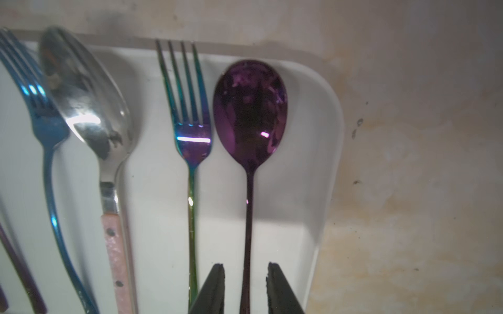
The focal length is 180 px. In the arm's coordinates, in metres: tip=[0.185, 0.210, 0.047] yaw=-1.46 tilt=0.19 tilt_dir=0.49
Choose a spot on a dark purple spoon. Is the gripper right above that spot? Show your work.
Dark purple spoon: at (250, 104)
Going straight down, the gripper lands at: (252, 227)
Error right in the picture: about -0.002 m
Error up in the picture: about 0.076 m
Picture right, in the arm's axes = (cos(yaw), sin(yaw)) = (cos(-1.46), sin(-1.46)) = (0.111, -0.994)
Picture up, in the arm's axes = (-sin(yaw), cos(yaw)) = (0.994, 0.111)
Move = error right * picture right + error up * picture up = -0.002 * (0.111, -0.994) + 0.076 * (0.994, 0.111) = (0.075, 0.010) m
New position = tip + move = (0.185, 0.210) + (0.075, 0.010) = (0.260, 0.220) m
Distance to move = sqrt(0.075^2 + 0.010^2) = 0.076 m
Lined up (within 0.02 m)? 0.076 >= 0.02, so no
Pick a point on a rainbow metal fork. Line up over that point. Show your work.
Rainbow metal fork: at (192, 132)
Going straight down, the gripper lands at: (252, 227)
Error right in the picture: about -0.034 m
Error up in the picture: about 0.061 m
Picture right, in the arm's axes = (cos(yaw), sin(yaw)) = (cos(-1.46), sin(-1.46)) = (0.111, -0.994)
Picture up, in the arm's axes = (-sin(yaw), cos(yaw)) = (0.994, 0.111)
Move = error right * picture right + error up * picture up = -0.034 * (0.111, -0.994) + 0.061 * (0.994, 0.111) = (0.057, 0.041) m
New position = tip + move = (0.185, 0.210) + (0.057, 0.041) = (0.242, 0.251) m
Distance to move = sqrt(0.057^2 + 0.041^2) = 0.070 m
Lined up before the move (within 0.02 m)? 0.070 >= 0.02, so no
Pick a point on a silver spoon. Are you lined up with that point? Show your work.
Silver spoon: at (91, 106)
Going straight down, the gripper lands at: (252, 227)
Error right in the picture: about -0.079 m
Error up in the picture: about 0.074 m
Picture right, in the arm's axes = (cos(yaw), sin(yaw)) = (cos(-1.46), sin(-1.46)) = (0.111, -0.994)
Picture up, in the arm's axes = (-sin(yaw), cos(yaw)) = (0.994, 0.111)
Move = error right * picture right + error up * picture up = -0.079 * (0.111, -0.994) + 0.074 * (0.994, 0.111) = (0.065, 0.087) m
New position = tip + move = (0.185, 0.210) + (0.065, 0.087) = (0.250, 0.297) m
Distance to move = sqrt(0.065^2 + 0.087^2) = 0.109 m
Lined up (within 0.02 m)? 0.109 >= 0.02, so no
